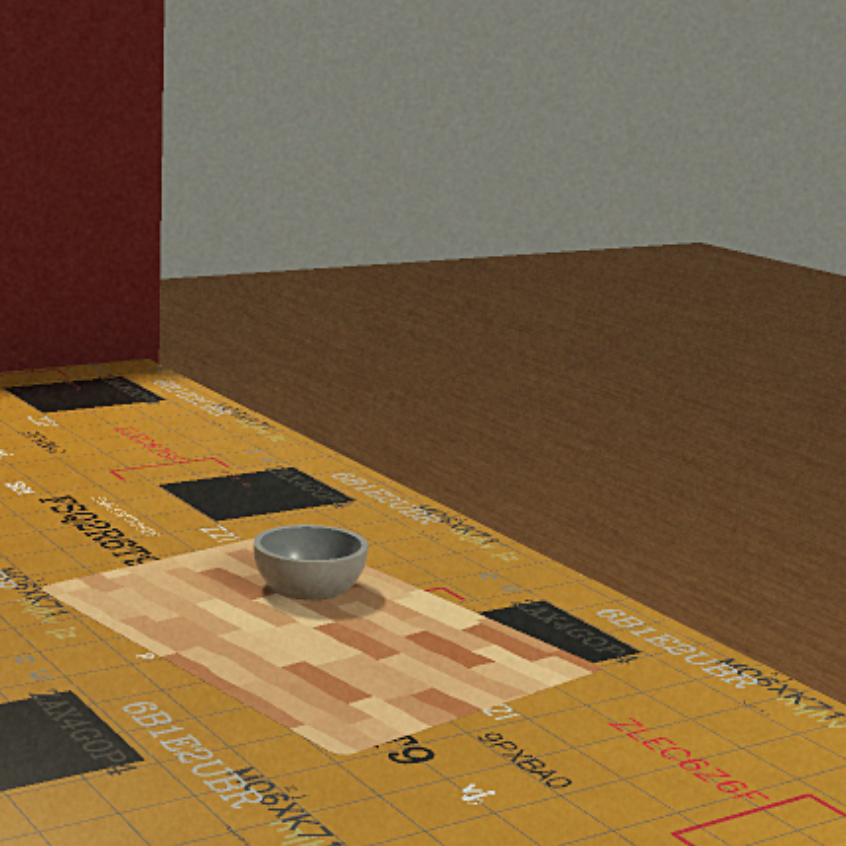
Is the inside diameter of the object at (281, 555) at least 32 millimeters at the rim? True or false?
True.
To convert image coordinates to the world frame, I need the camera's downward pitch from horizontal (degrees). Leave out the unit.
15
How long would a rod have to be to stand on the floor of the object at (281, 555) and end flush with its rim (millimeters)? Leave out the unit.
28
